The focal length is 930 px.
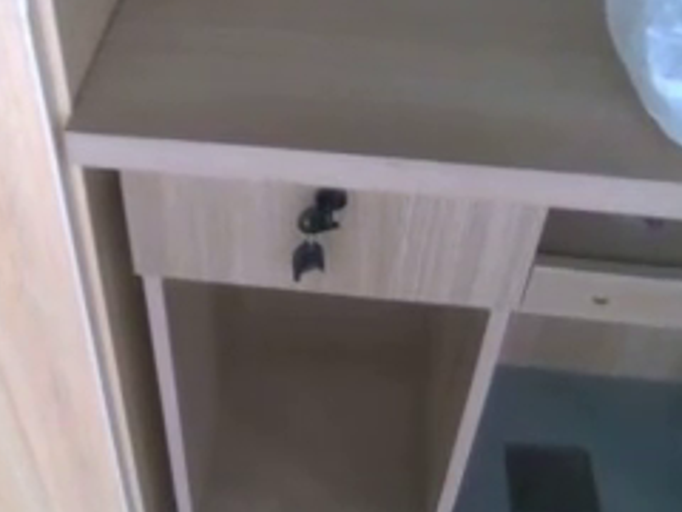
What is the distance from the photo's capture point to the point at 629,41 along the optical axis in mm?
571

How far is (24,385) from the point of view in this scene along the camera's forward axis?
2.373ft

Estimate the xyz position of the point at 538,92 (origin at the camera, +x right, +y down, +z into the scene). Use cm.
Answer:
(12.1, -10.2, 61.5)

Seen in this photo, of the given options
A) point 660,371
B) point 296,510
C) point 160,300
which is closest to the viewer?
point 160,300

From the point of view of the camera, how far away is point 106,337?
2.261 feet

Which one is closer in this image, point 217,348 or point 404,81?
point 404,81

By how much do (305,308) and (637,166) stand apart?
1.985 ft

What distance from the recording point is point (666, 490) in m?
1.124

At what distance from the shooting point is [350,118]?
1.920 ft

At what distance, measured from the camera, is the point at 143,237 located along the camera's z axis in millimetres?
629

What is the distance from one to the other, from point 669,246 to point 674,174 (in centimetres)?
10.1

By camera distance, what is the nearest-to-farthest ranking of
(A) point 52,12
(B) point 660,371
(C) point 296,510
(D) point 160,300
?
1. (A) point 52,12
2. (D) point 160,300
3. (C) point 296,510
4. (B) point 660,371

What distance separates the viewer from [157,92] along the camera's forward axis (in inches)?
23.23

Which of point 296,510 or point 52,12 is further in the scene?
point 296,510

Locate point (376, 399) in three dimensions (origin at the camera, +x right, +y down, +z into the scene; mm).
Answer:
(35, 163, 1054)

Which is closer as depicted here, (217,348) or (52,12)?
(52,12)

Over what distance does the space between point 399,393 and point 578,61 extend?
0.515m

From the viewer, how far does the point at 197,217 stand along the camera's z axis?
611mm

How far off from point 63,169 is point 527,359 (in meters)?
0.778

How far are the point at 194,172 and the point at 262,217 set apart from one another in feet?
0.198

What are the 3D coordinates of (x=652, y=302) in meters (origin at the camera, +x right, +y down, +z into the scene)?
(0.204, 0.033, 0.649)

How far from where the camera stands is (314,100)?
0.594 meters

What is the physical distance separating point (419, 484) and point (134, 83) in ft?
1.858
